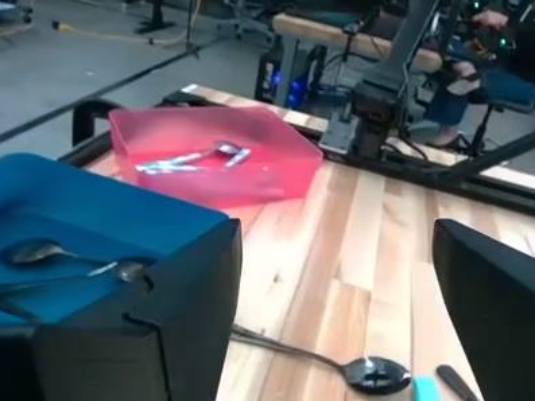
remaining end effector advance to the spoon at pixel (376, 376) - 7 in.
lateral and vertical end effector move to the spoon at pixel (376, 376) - Right by 2 in, down by 9 in.
